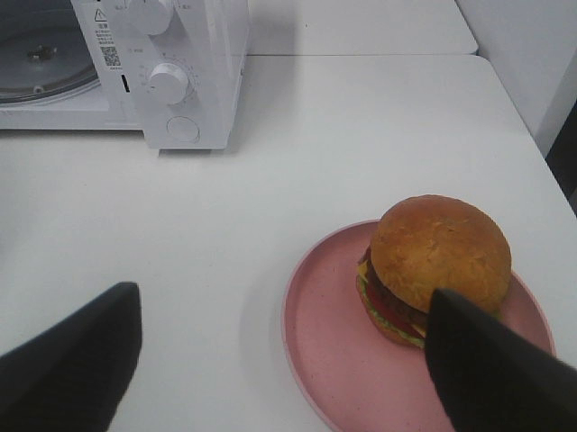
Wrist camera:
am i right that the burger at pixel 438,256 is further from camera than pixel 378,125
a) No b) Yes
a
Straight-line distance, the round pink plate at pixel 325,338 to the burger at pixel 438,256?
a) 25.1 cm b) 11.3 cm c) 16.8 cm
b
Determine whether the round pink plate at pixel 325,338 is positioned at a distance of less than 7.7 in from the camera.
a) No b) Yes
a
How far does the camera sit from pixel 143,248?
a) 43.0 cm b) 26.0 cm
a
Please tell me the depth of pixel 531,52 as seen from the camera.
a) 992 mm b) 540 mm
b
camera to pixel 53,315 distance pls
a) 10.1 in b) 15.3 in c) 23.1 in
b
